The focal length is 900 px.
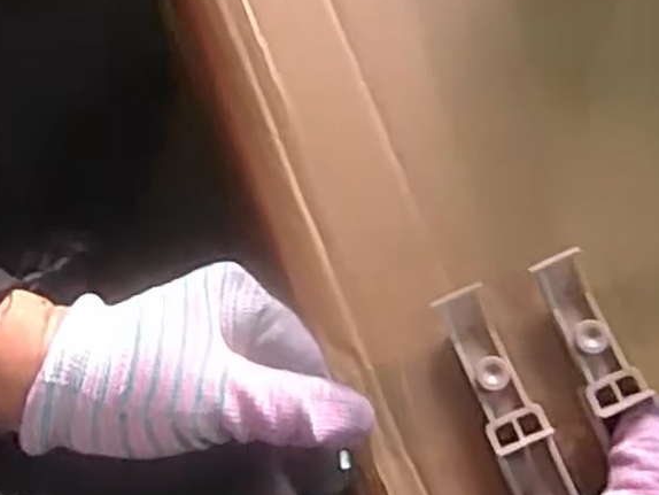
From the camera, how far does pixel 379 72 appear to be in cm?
35.4

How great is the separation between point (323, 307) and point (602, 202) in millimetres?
116

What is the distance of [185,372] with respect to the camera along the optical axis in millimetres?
307

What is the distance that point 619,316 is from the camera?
0.341m

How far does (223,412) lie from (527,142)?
0.158 m

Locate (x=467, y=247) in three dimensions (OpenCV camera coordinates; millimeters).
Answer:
(53, -1, 346)

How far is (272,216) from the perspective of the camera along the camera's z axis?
1.118 feet

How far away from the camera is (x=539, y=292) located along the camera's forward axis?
1.115ft

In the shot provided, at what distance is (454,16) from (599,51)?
60mm

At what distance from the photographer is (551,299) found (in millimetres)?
333

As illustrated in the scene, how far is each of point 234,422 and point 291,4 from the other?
0.512 ft

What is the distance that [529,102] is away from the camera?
358 mm

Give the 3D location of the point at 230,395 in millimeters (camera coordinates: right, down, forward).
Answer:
(-34, 49, 306)

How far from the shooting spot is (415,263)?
33.2 cm

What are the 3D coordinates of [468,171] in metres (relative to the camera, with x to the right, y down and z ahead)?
(0.055, -0.030, 0.354)

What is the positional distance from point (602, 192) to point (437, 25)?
9.2 cm

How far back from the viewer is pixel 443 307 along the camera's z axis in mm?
333

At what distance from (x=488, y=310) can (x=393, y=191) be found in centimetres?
5.6
